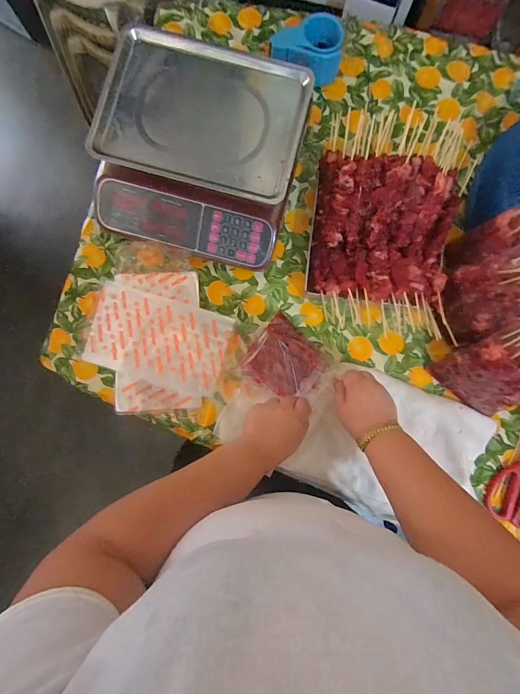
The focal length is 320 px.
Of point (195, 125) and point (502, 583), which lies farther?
point (195, 125)

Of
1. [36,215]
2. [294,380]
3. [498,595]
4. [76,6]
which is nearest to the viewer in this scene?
[498,595]

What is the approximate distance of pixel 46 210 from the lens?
1359 millimetres

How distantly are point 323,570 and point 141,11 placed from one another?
3.745ft

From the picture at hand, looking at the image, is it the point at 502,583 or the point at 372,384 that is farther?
the point at 372,384

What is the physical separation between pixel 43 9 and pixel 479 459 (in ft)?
4.917

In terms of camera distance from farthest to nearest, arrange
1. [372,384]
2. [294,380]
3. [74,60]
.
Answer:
[74,60] > [294,380] > [372,384]

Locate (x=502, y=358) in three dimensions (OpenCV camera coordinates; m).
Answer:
(0.365, 0.017, 0.478)

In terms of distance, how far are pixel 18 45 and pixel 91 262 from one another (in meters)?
1.515

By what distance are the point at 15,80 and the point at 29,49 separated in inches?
5.76

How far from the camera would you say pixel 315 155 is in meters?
0.621

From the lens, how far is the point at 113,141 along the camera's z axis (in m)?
0.505

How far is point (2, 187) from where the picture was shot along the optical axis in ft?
4.097

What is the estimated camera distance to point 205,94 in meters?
0.537

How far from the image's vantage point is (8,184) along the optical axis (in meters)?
1.253

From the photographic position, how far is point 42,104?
4.540ft

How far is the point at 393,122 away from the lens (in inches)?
25.23

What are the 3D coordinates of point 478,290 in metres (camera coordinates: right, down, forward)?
(0.353, -0.092, 0.513)

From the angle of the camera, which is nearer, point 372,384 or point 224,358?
point 372,384

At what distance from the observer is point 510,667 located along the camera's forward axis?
0.156 m

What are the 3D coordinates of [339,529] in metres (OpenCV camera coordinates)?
(0.068, 0.155, 0.271)

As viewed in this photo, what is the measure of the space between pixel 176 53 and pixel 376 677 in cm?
75.6

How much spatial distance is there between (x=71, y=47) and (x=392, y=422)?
1321 millimetres
